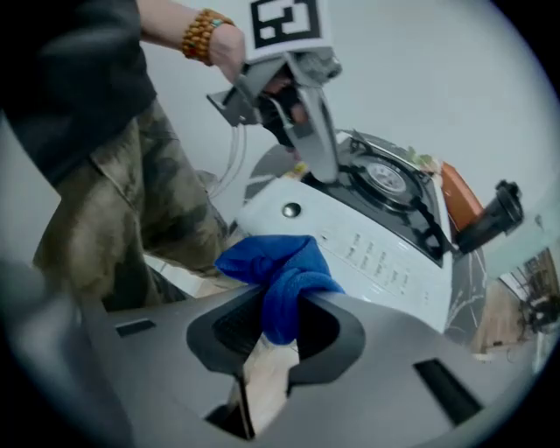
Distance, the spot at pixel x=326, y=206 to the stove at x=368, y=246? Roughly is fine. My estimate is 61 millimeters.
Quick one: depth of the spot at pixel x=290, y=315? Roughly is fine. Looks like 76 millimeters.
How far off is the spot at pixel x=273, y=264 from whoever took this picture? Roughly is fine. 103 millimeters from the camera.
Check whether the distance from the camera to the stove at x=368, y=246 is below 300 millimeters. Yes.
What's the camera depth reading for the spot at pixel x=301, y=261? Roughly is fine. 101 millimeters.
